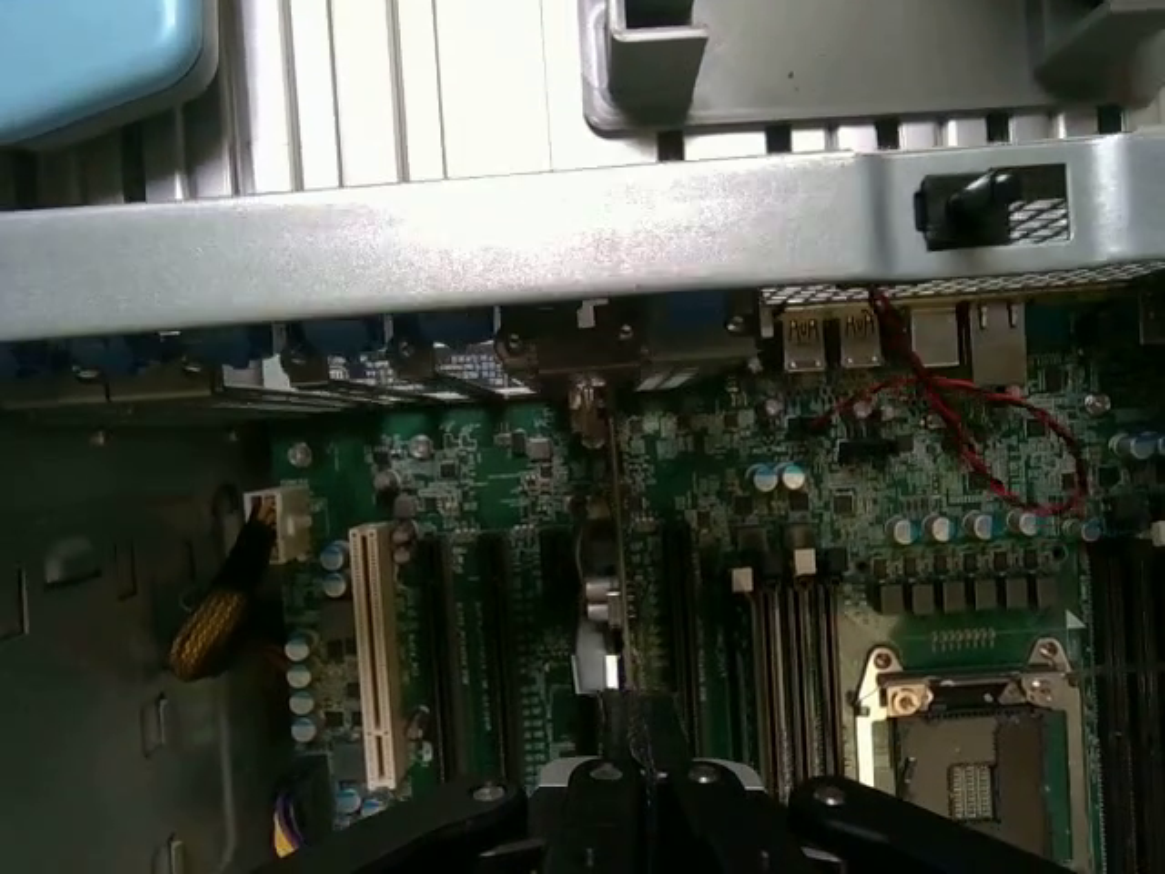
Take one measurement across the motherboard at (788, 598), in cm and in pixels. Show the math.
True span ~ 29.3 cm
Edges: (287, 623), (1151, 581)
Span in the image = sqrt((1151 - 287)**2 + (623 - 581)**2) = 865 px
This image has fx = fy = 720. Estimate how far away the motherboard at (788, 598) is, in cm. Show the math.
Distance = focal length * true span / span in the image = 720 * 29.3 / 865 = 24.4 cm
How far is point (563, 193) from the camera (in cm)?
9.1
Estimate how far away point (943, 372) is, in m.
0.22
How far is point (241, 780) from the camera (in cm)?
22.5
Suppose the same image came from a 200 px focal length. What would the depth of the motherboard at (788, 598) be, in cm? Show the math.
Distance = focal length * true span / span in the image = 200 * 29.3 / 865 = 6.8 cm
